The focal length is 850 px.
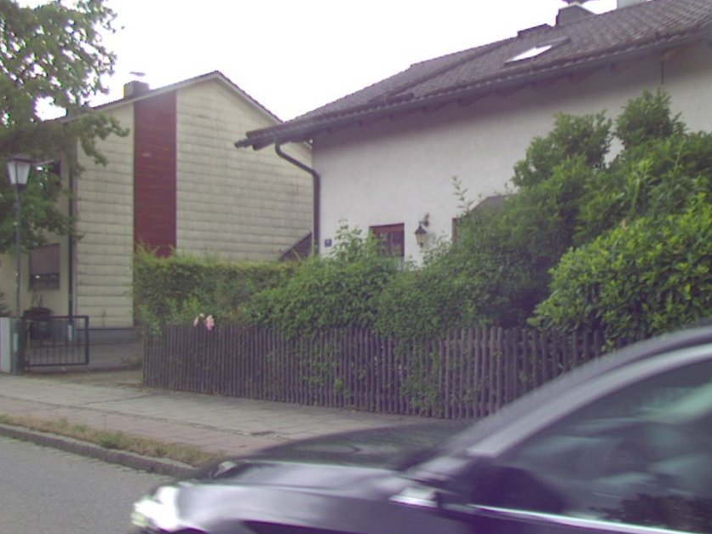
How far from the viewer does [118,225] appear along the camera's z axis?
2594cm

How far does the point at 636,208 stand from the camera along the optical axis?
336 inches

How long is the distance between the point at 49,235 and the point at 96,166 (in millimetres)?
2631

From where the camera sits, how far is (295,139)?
17.5 metres

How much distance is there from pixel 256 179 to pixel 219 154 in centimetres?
170

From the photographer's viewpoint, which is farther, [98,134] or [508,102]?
[98,134]

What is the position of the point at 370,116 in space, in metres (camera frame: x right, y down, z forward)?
(0.28, -2.57, 15.00)

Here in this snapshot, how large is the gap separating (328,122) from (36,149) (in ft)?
36.8

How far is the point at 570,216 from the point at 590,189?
358mm

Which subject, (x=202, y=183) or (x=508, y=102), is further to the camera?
(x=202, y=183)

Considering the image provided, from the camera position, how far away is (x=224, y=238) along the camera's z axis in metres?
28.6

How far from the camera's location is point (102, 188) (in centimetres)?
2564

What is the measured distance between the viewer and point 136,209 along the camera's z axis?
1039 inches

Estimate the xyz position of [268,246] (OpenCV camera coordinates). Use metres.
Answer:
(-3.02, -0.70, 29.83)

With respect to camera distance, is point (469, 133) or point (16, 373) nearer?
point (469, 133)

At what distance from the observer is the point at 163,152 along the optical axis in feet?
88.9

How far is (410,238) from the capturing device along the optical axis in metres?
15.7

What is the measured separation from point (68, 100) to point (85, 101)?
0.41 m

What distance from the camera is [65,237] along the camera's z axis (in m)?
22.9

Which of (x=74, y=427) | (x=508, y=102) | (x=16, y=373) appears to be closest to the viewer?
(x=74, y=427)

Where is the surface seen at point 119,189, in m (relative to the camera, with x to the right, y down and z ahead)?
(-7.07, -2.27, 25.99)

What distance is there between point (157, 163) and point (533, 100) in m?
15.9

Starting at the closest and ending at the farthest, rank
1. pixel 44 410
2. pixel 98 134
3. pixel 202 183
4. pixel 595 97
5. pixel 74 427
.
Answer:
pixel 74 427 → pixel 44 410 → pixel 595 97 → pixel 98 134 → pixel 202 183
